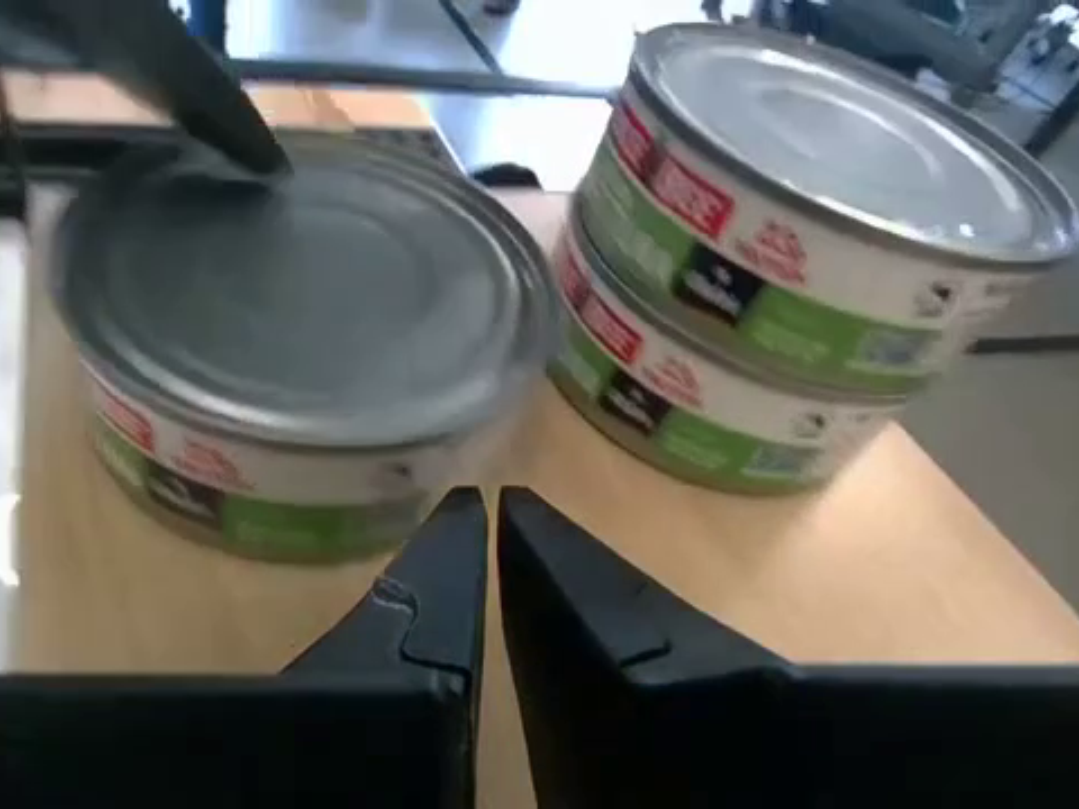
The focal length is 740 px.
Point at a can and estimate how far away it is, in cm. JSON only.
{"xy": [821, 214], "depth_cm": 10.9}
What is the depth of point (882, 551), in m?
0.15
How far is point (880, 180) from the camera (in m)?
0.12
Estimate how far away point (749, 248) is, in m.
0.12
